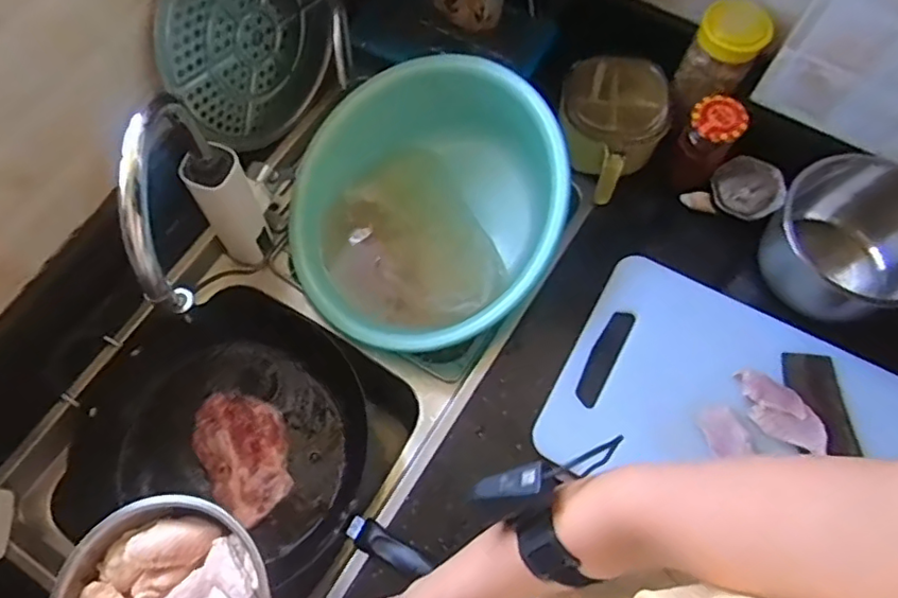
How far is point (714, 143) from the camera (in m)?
0.753
